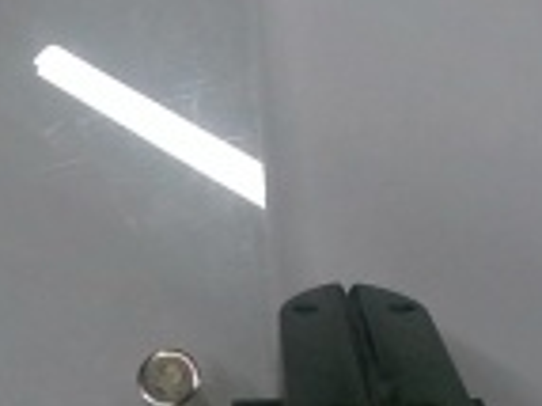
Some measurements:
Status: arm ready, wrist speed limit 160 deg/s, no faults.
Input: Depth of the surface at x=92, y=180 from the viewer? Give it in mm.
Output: The distance from the camera to the surface at x=92, y=180 is 156 millimetres.
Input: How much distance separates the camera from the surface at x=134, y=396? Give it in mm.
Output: The surface at x=134, y=396 sits 127 millimetres from the camera.
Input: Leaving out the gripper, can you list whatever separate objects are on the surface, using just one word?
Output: Stud
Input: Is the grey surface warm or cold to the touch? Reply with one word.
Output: Unknown
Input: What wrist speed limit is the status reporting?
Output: 160 deg/s
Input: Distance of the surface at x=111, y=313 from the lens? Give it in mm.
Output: The image puts the surface at x=111, y=313 at a depth of 143 millimetres.
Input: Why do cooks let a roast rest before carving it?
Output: Resting helps the meat hold on to its juices when it is cut.
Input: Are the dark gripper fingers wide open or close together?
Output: Close together
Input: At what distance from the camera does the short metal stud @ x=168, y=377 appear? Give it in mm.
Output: In camera coordinates, the short metal stud @ x=168, y=377 has a depth of 123 millimetres.
